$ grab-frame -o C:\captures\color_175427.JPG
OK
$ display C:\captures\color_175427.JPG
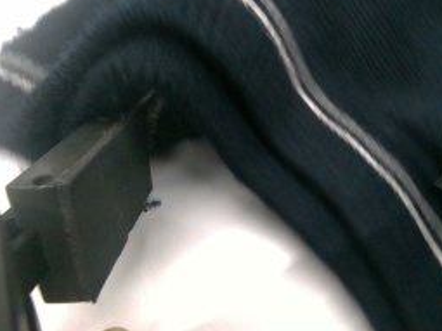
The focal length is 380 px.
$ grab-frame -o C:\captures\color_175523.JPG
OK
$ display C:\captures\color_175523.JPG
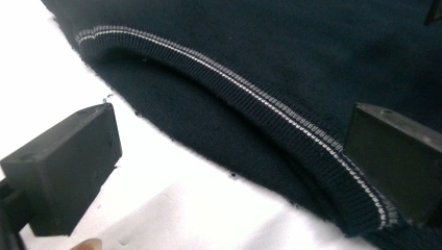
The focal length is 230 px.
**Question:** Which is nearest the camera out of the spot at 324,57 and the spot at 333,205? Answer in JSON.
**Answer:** {"value": "spot at 333,205"}

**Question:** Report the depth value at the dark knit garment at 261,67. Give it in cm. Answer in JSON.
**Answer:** {"value_cm": 14.8}

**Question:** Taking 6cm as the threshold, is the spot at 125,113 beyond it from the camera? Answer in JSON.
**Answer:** {"value": true}

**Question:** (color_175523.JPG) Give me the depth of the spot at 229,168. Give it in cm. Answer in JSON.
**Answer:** {"value_cm": 12.4}

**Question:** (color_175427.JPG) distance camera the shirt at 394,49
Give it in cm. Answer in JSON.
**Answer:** {"value_cm": 10.5}

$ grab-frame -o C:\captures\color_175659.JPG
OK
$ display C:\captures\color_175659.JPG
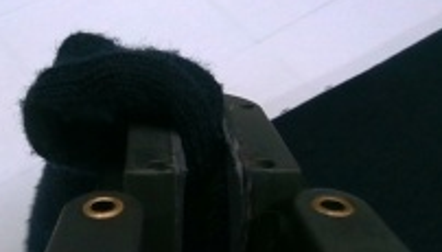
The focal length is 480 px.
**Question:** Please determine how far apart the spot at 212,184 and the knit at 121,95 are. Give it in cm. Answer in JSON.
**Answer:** {"value_cm": 2.8}

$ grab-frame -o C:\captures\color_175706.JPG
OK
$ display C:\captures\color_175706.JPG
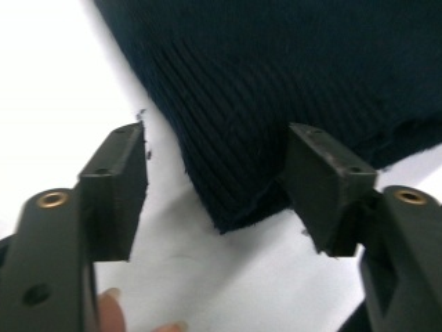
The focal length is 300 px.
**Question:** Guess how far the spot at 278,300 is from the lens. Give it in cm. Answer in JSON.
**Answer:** {"value_cm": 10.8}

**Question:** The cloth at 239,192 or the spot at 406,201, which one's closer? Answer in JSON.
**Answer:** {"value": "spot at 406,201"}

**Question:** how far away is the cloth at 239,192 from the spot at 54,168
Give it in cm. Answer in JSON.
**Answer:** {"value_cm": 7.8}

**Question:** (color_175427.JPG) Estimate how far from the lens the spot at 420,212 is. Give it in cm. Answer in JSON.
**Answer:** {"value_cm": 9.6}

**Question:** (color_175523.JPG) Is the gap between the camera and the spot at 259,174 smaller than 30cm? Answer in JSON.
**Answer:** {"value": true}

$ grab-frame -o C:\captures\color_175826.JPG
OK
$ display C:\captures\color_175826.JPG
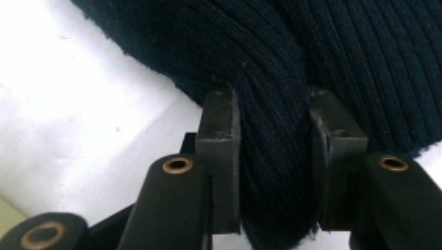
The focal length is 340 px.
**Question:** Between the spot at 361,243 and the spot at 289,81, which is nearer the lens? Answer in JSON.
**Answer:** {"value": "spot at 361,243"}

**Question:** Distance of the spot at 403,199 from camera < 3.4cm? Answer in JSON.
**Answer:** {"value": false}

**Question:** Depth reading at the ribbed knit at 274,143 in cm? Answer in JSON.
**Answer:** {"value_cm": 9.8}

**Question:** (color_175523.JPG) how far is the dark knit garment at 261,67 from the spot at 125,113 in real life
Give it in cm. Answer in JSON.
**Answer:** {"value_cm": 9.1}

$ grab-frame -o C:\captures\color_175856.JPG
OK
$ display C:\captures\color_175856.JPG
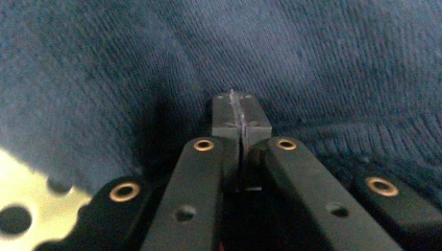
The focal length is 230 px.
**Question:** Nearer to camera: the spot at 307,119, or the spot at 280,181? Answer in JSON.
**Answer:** {"value": "spot at 280,181"}

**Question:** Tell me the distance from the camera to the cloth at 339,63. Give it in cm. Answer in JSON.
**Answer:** {"value_cm": 12.4}

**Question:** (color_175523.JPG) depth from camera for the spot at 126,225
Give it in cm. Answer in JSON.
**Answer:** {"value_cm": 10.3}

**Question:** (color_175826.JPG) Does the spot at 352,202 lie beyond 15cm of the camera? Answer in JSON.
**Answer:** {"value": false}

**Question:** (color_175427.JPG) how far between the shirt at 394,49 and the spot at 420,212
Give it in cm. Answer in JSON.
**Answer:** {"value_cm": 4.9}

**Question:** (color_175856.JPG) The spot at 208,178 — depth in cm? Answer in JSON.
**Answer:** {"value_cm": 6.5}

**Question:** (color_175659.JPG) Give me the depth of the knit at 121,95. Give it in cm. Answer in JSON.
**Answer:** {"value_cm": 10.4}

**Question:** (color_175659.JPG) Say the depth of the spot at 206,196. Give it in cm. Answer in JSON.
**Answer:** {"value_cm": 10.0}

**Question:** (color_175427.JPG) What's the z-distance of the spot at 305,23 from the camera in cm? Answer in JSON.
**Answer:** {"value_cm": 9.8}

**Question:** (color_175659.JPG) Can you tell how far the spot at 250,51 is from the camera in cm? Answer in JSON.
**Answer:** {"value_cm": 28.2}

